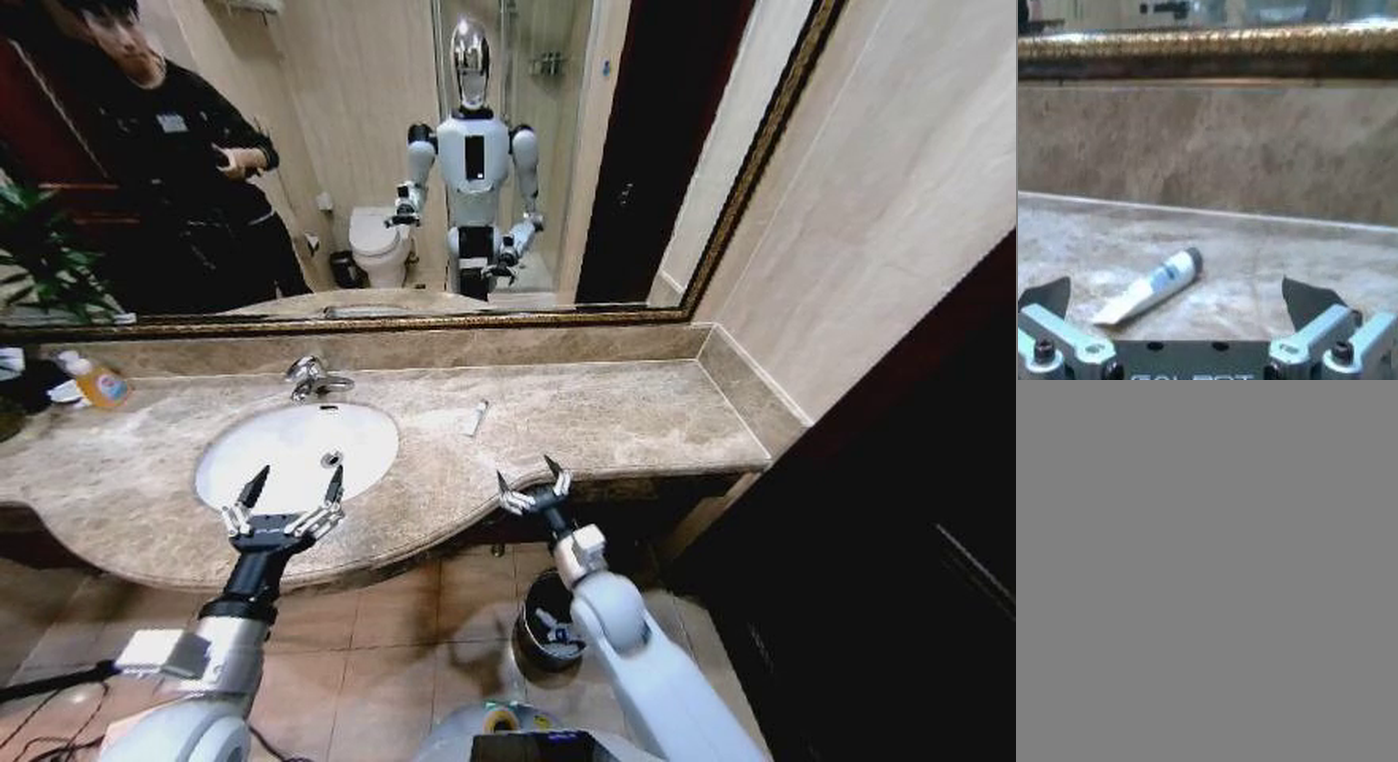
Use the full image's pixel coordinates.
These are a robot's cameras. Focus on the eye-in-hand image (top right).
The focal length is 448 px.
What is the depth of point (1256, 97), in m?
0.548
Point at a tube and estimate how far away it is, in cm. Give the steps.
Position in the image: (1154, 286)
Edges: (1098, 325), (1201, 256)
Apparent span = √((1201 - 1098)² + (325 - 256)²) = 124 px
Real span ≈ 11.3 cm
Distance = focal length · real span / apparent span = 448 · 11.3 / 124 = 40.8 cm
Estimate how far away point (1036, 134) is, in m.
0.665
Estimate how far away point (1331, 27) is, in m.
0.505
